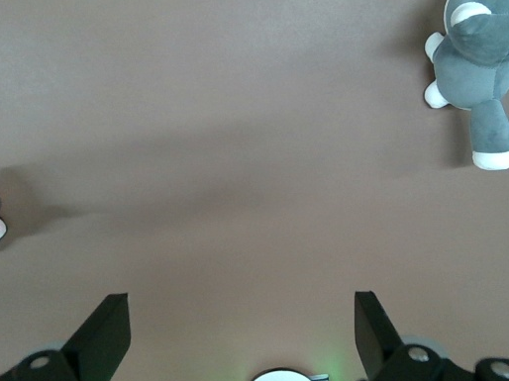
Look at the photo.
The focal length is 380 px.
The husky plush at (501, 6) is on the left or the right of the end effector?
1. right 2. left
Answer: 1. right
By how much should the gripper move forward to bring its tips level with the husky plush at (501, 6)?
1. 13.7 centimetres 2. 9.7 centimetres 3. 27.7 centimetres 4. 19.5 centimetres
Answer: 3. 27.7 centimetres
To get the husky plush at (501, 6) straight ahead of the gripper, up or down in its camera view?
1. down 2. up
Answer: 2. up
